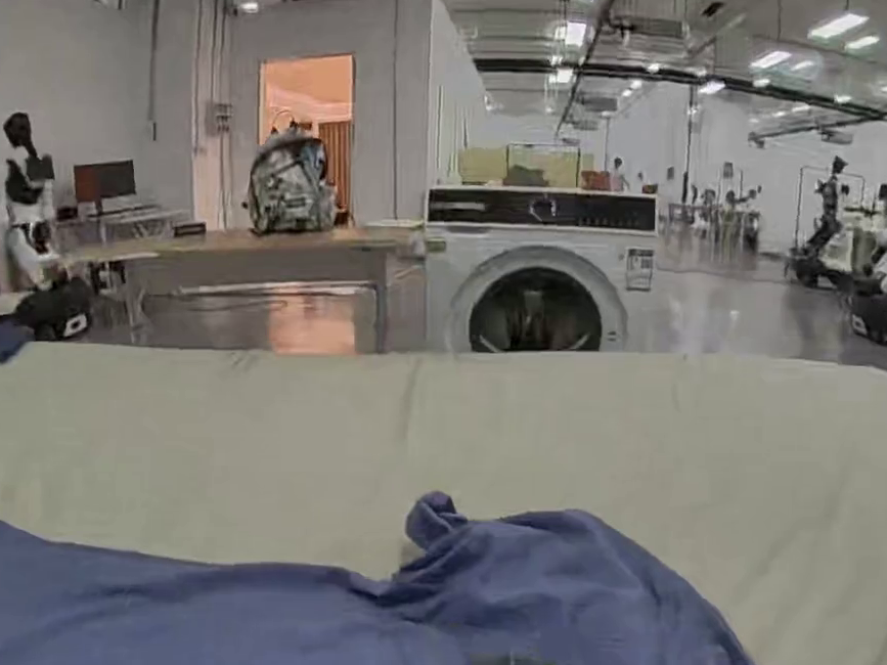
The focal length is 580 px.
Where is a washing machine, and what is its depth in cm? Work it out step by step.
Pixel: (527, 267)
Endpoints: (427, 269), (653, 269)
Size in the image = 653 − 427 = 226 px
True size ≈ 57.7 cm
Depth = focal length × true size / size in the image = 580 × 57.7 / 226 = 148.1 cm
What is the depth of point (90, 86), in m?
4.210
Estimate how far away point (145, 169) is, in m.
5.109
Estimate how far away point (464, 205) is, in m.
1.387
